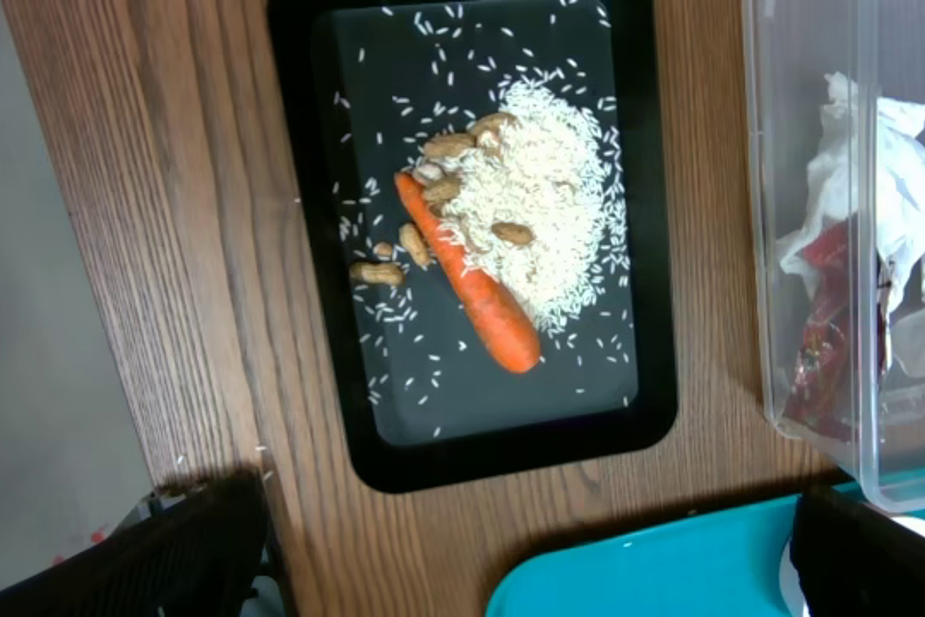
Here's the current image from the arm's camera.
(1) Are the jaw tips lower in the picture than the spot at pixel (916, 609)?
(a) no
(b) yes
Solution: a
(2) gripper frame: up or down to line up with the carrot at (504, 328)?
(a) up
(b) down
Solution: b
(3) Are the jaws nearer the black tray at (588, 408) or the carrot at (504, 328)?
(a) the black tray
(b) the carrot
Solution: b
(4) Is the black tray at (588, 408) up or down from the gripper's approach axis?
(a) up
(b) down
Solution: b
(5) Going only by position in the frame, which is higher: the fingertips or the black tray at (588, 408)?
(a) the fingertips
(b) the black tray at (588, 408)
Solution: b
